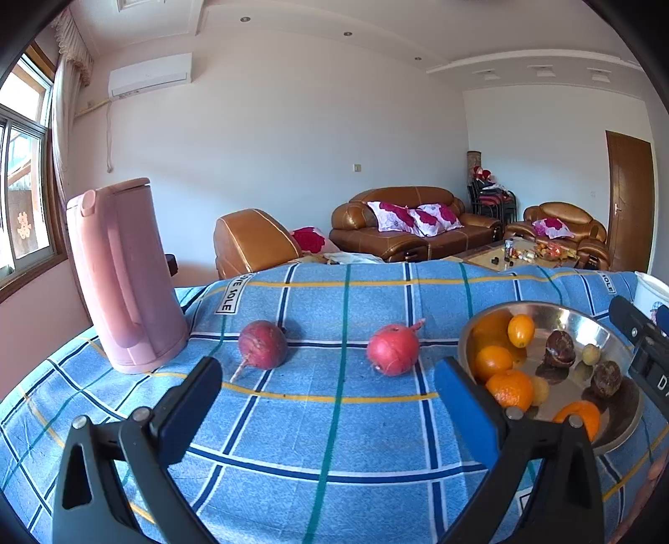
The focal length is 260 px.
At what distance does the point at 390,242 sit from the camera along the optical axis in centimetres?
201.7

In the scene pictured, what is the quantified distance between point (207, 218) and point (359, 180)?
1.695 metres

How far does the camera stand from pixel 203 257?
7.131 feet

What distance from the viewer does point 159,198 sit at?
5.922ft

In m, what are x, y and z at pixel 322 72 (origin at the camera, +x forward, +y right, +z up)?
(2.113, -0.050, 2.380)

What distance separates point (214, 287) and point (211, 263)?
81.44 inches

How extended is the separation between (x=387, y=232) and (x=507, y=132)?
3.215m

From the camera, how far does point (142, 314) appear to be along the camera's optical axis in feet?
0.785

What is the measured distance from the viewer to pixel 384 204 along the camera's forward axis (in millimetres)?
2403

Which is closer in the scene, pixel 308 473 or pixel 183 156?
pixel 308 473

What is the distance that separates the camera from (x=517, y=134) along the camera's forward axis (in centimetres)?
267.3

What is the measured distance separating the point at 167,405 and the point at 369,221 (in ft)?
8.102

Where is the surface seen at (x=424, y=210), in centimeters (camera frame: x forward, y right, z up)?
(264.4, 109.0, 85.2)

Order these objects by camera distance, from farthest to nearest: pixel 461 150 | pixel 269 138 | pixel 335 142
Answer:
1. pixel 461 150
2. pixel 335 142
3. pixel 269 138

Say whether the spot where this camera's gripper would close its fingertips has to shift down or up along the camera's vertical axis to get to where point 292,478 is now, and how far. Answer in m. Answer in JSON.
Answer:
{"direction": "down", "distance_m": 0.100}

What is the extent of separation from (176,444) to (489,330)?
0.300 meters

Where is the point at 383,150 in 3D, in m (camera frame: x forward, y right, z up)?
(2.760, 0.685, 1.660)

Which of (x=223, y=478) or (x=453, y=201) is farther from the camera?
(x=453, y=201)

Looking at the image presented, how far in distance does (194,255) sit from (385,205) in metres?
1.880

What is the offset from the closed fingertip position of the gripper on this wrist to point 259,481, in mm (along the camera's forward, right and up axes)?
(7, -48, -103)

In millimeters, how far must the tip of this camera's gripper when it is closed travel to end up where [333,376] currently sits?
127

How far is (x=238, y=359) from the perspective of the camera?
278mm

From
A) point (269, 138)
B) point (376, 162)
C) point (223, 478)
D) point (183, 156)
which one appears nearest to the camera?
point (223, 478)

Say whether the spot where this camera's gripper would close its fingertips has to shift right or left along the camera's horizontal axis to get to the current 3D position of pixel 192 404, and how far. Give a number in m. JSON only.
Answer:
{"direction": "left", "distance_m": 0.048}

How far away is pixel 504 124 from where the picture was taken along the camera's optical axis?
2.787 meters

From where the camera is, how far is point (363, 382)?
23.3 cm

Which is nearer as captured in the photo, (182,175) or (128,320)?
(128,320)
